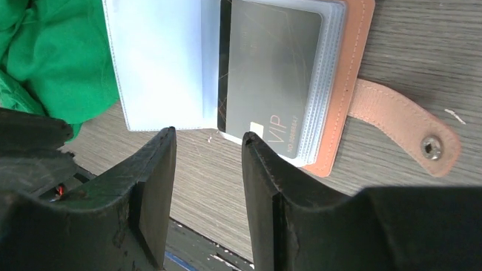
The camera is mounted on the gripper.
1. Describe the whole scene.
A grey wood-grain surface holds an open brown item with a white flap, a grey panel in a clear holder and a strap with a metal snap. Bright green fabric lies in the upper left corner. The dark fingers of a gripper reach in from the bottom of the view.
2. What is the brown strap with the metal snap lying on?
The grey wood-grain surface.
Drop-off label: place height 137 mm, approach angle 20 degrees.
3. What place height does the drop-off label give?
The label gives a place height of 137 mm.
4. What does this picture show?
A dark two-fingered gripper is held over a wooden-looking surface, near an open brown case or wallet with a grey panel and a white flap.
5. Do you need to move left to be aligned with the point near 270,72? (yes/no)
No
